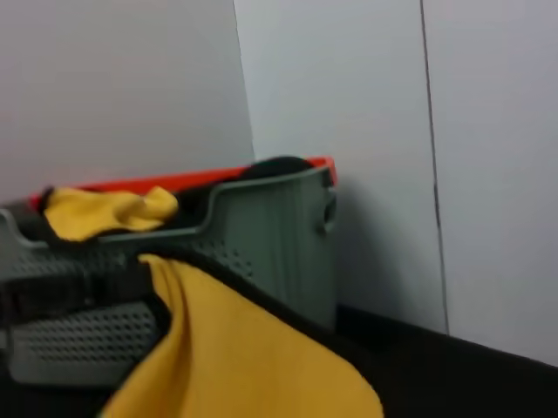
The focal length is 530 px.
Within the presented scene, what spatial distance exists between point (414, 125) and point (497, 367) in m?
0.25

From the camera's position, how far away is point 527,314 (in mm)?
486

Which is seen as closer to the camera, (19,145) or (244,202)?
(244,202)

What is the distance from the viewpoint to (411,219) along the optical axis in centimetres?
57.8

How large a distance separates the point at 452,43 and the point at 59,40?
0.49m

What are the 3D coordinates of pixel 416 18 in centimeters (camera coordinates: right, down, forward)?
(12.9, -18.8, 52.1)

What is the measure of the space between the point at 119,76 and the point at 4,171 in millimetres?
195

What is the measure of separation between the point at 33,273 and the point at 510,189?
446 millimetres

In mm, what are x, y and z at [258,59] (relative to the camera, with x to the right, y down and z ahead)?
(-40, -231, 809)

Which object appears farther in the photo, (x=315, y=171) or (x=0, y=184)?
(x=0, y=184)

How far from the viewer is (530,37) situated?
0.43 metres

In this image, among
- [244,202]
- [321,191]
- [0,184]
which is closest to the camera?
[244,202]

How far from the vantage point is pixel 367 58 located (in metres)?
0.59

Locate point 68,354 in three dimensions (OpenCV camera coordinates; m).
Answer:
(-0.211, 0.141, 0.520)

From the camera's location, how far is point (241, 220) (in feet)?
1.50

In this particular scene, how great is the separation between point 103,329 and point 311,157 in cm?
36.0

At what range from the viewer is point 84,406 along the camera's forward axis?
0.50 m

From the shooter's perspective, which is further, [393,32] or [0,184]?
[0,184]

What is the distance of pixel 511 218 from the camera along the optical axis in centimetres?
47.8

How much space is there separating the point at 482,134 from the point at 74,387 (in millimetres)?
460

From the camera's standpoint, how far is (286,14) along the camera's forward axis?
0.73 m

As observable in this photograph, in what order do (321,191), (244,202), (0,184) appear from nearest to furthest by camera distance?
(244,202) < (321,191) < (0,184)

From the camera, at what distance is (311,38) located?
0.68 metres
